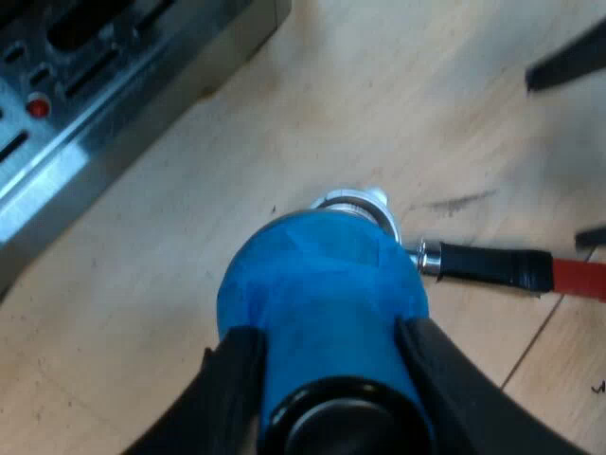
The range from the camera to the surface at x=238, y=224 is 0.340m.
The estimated depth of the surface at x=419, y=172 from the camera is 0.374m.
The surface at x=2, y=41 is at a depth of 0.273m.
The z-distance from the camera to the surface at x=360, y=103 is 0.375m.
In this image, the surface at x=427, y=79 is behind the surface at x=319, y=417 by roughly 0.308m.
The straight-line distance between the surface at x=2, y=41 and the surface at x=419, y=172 is 0.245m.
